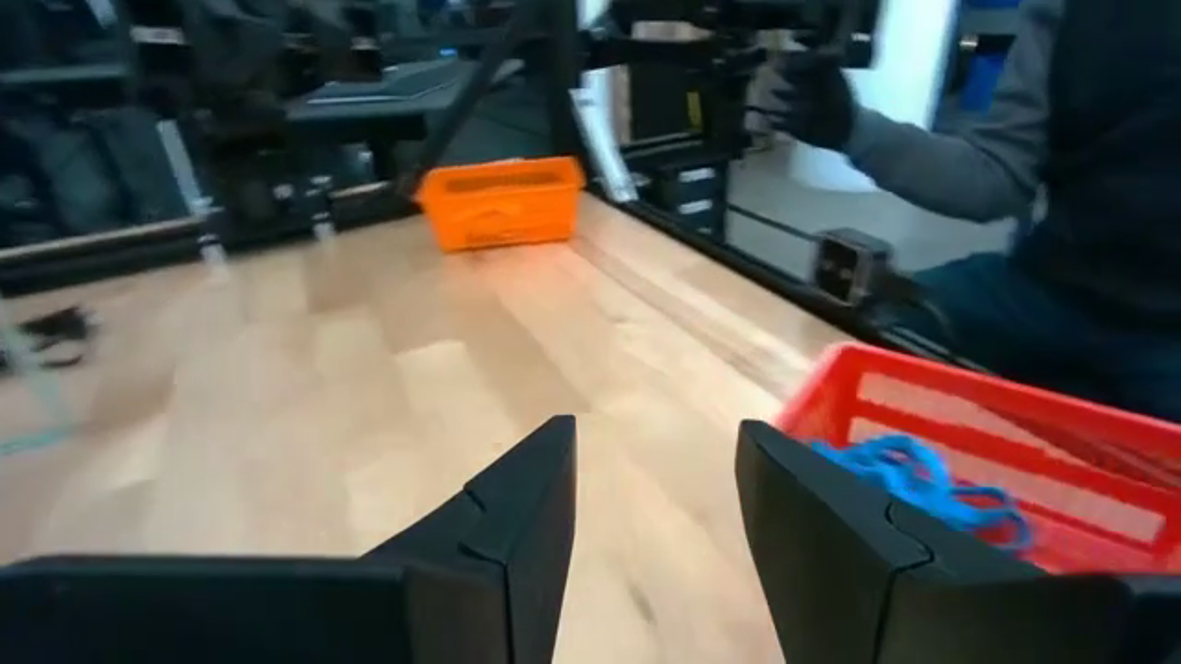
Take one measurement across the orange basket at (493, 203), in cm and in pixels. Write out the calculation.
True size: about 14.0 cm
Edge pixels: (424, 211), (577, 196)
Size in the image = sqrt((577 - 424)^2 + (211 - 196)^2) = 154 px
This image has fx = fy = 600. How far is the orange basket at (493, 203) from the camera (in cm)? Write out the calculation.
Depth = focal length * true size / size in the image = 600 * 14.0 / 154 = 54.5 cm
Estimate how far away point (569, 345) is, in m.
0.394
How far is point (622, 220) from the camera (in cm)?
60.0
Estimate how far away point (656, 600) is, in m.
0.230
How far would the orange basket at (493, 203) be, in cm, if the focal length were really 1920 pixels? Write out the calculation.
Depth = focal length * true size / size in the image = 1920 * 14.0 / 154 = 174.5 cm
